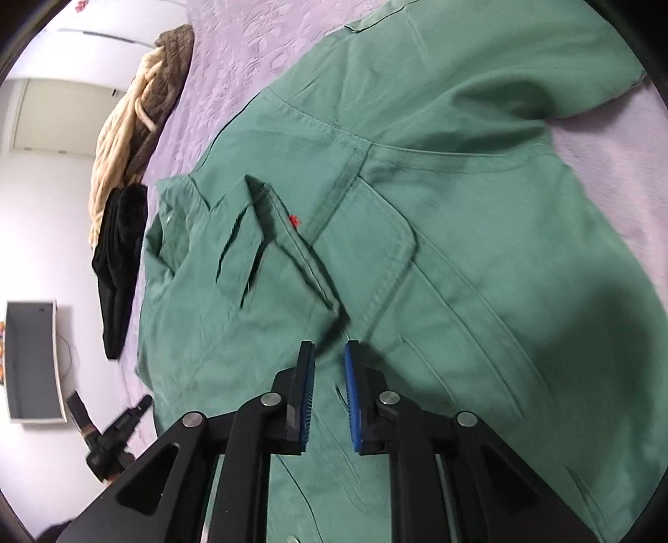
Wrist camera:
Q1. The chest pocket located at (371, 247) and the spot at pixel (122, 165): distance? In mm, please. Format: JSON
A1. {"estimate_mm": 688}

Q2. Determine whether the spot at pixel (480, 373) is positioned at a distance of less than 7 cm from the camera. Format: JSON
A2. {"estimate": false}

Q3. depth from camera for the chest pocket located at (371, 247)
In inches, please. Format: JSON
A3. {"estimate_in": 4.8}

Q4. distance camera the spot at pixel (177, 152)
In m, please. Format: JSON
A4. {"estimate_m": 0.331}

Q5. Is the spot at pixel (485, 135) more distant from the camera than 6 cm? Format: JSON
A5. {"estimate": true}

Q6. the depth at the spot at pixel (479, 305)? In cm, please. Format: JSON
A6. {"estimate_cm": 9.6}

